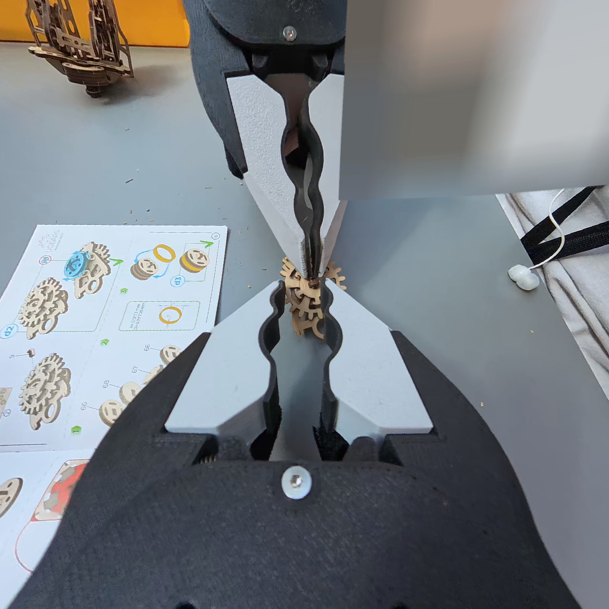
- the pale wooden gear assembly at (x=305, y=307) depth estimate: 0.159 m
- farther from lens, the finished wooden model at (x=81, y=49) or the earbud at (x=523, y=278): The finished wooden model
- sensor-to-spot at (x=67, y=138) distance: 0.238 m
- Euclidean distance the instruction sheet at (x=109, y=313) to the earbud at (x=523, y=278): 0.291 m
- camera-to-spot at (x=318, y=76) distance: 0.131 m
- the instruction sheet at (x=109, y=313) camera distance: 0.169 m
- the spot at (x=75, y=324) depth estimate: 0.164 m
